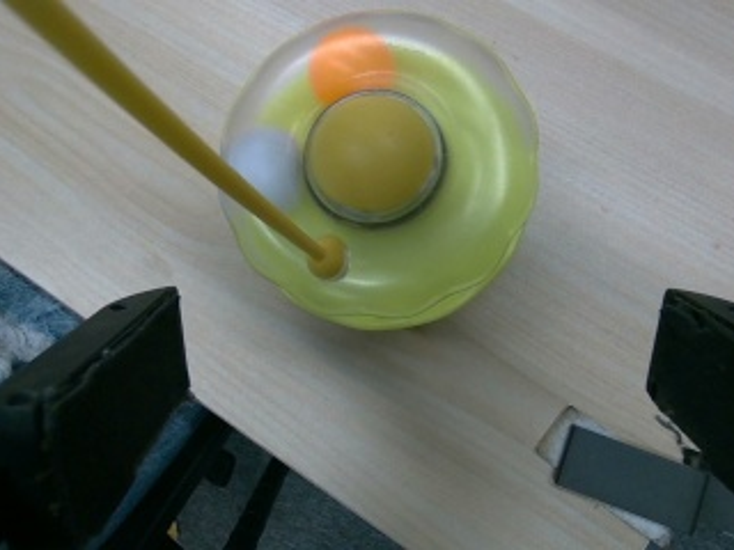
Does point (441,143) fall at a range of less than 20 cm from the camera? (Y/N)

Y

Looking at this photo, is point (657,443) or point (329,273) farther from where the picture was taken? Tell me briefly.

Checking point (657,443) against point (329,273), the farther from the camera turns out to be point (657,443).

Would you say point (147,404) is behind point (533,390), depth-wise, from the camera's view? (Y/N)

N

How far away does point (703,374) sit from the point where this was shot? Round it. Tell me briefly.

In this image, the depth of point (703,374) is roughly 8 cm.

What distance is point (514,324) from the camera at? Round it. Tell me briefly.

Along the camera's viewing axis, point (514,324) is 17 cm out.

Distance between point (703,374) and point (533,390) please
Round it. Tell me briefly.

Measured in 3D, the distance from point (703,374) to point (533,390) is 10 cm.

